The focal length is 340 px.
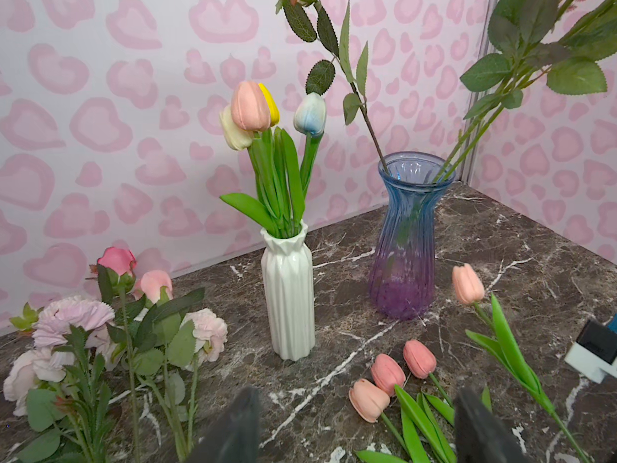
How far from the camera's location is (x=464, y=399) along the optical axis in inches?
3.43

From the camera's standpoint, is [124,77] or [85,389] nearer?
[85,389]

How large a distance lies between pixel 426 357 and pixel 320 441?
0.154 meters

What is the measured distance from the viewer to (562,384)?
403mm

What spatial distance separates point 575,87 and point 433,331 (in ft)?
1.137

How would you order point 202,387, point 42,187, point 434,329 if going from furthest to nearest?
point 42,187
point 434,329
point 202,387

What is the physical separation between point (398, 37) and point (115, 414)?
727mm

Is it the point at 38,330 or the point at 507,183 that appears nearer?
the point at 38,330

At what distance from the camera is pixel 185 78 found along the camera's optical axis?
1.755ft

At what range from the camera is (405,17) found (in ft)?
2.080

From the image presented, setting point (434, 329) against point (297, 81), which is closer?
point (434, 329)

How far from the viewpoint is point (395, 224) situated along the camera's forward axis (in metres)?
0.448

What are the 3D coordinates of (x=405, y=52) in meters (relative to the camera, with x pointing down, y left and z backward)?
(-0.353, -0.206, -0.670)

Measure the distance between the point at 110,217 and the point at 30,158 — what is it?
12.0cm

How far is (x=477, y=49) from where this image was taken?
0.740 metres

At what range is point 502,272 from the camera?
577 millimetres

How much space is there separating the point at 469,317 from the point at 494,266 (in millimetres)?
143

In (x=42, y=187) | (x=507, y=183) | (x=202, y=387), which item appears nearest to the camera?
(x=202, y=387)

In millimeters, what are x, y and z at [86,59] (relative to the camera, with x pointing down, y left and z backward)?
(-213, 286, -480)

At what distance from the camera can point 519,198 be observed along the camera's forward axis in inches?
31.07

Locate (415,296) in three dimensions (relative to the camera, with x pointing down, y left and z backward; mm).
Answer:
(89, -159, -481)

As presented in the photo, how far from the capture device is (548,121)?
67.5 cm

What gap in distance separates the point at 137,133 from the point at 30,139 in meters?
0.120
